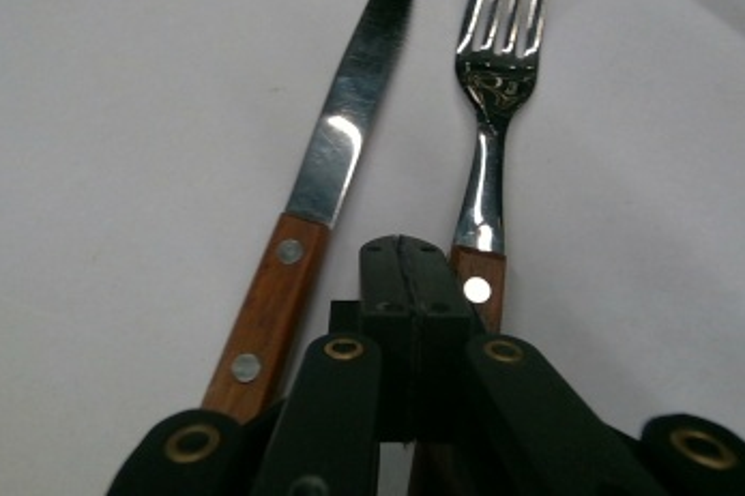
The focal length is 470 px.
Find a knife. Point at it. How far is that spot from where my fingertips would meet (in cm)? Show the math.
Where the fingertips would meet: pixel (386, 265), depth ≈ 11.2 cm
Knife: pixel (256, 351), depth ≈ 9.8 cm
Forward = object depth − fingertip depth = 9.8 − 11.2 = -1.4 cm
Right of the fingertips ≈ -2.8 cm
Down from the fingertips ≈ 1.7 cm
Distance = √(forward² + right² + down²) = √((-1.4)² + (-2.8)² + 1.7²) = 3.6 cm
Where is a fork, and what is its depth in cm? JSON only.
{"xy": [497, 59], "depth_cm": 13.6}
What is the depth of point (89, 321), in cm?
11.1
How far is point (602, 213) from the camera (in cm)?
11.9
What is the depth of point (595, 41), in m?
0.139
